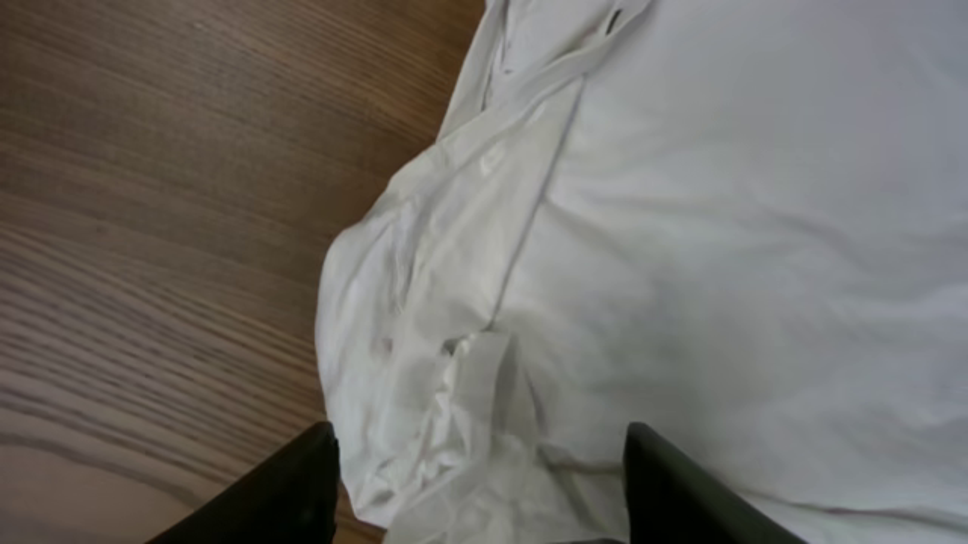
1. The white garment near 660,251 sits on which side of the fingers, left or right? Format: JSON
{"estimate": "right"}
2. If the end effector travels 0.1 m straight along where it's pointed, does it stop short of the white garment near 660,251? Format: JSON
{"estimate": true}
